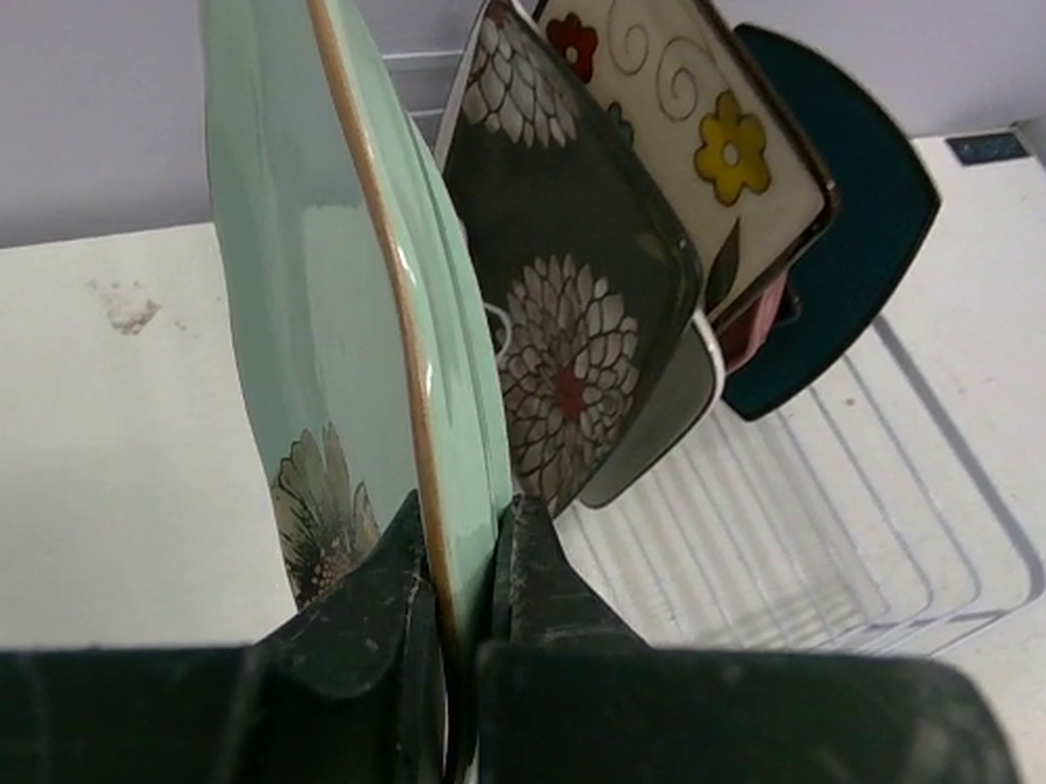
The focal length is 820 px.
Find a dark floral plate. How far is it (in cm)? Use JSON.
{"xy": [586, 266], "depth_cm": 37.6}
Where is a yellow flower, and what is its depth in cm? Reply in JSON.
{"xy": [731, 157], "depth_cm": 36.4}
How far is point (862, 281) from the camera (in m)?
0.42
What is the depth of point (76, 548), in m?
0.39
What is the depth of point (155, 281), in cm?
45.9
